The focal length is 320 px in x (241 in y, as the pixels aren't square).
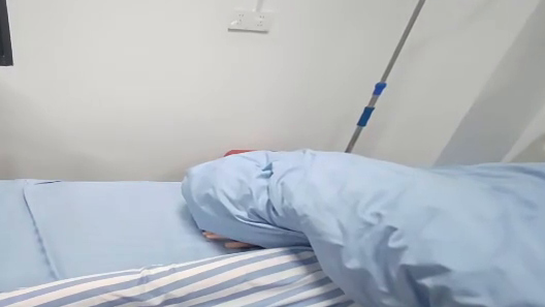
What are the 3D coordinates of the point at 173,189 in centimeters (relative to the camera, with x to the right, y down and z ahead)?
(-30.8, 15.7, 102.6)

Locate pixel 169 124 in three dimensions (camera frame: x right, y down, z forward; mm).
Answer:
(-423, -169, 1350)

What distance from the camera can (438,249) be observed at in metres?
0.47

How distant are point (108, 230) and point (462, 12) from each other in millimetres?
1495

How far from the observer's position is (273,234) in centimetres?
71.3

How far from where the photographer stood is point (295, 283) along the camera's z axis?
601 mm

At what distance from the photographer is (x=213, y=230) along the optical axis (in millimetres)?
806

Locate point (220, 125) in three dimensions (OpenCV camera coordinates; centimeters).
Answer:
(-22.6, -16.3, 146.5)

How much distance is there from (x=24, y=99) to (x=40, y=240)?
916 millimetres

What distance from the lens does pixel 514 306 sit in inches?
15.82

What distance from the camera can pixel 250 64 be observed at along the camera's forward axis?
145.1 cm

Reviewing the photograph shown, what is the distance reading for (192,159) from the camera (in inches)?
57.59

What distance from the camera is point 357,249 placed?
52.6 centimetres

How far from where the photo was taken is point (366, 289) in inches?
20.53
